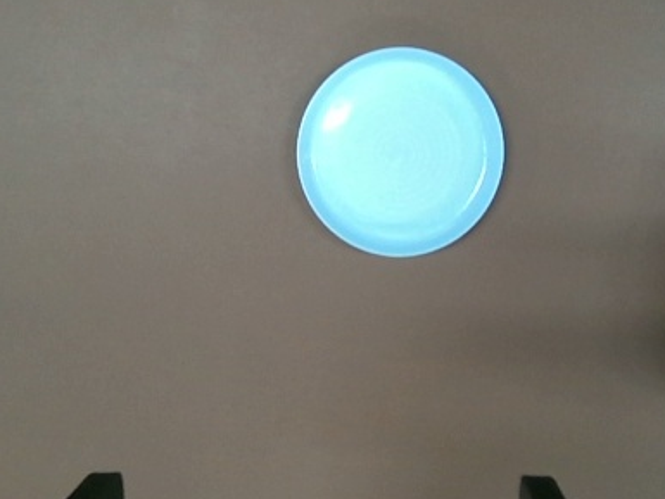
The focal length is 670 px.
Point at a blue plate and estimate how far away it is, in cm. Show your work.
Location: (401, 151)
Endpoints: (296, 151), (505, 151)
Span in the image = 505 - 296 = 209 px
Physical span: about 18.8 cm
Depth = focal length * physical span / span in the image = 670 * 18.8 / 209 = 60.3 cm
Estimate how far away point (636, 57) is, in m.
0.60
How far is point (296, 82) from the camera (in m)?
0.61
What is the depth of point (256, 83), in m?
0.61
